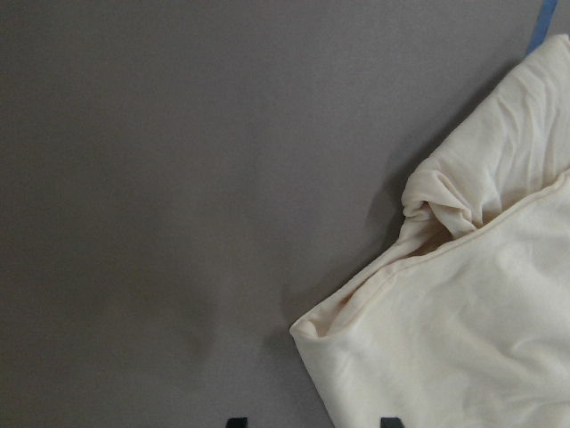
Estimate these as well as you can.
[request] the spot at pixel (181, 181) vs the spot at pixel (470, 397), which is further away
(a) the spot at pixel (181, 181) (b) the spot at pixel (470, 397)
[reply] (b)
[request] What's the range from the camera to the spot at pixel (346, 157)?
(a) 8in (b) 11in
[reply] (a)
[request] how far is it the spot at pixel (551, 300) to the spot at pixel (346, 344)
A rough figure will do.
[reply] 5in
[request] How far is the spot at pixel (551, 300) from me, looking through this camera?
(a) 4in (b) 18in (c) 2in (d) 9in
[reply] (d)
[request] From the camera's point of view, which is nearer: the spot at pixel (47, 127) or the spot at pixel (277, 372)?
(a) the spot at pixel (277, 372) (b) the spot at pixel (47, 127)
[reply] (b)
